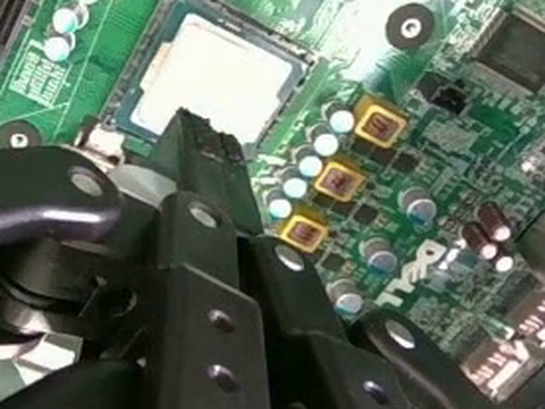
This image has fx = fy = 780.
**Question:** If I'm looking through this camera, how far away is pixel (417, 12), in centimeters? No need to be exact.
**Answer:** Around 21 cm

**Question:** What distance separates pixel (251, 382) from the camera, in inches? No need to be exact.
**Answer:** Around 3 in

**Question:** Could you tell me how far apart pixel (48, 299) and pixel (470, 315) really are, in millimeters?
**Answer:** Around 177 mm

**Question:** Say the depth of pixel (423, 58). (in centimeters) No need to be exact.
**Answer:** Around 21 cm

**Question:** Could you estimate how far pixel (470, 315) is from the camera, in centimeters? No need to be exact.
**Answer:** Around 26 cm

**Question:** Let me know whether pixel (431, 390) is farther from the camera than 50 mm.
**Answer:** Yes

